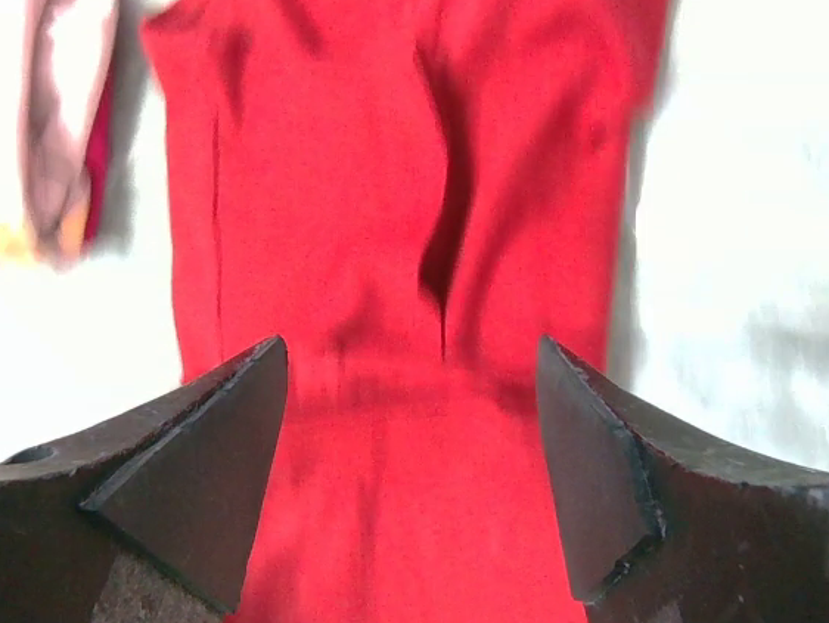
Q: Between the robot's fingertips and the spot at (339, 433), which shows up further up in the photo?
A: In the photo, the robot's fingertips appear further up.
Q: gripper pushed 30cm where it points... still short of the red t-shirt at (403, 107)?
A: No.
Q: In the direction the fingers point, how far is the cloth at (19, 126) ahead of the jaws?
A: About 18.4cm, forward only.
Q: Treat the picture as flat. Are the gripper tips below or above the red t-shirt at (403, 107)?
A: The gripper tips appear below the red t-shirt at (403, 107) in the picture.
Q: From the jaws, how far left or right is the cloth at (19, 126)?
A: Approximately 22.1cm left.
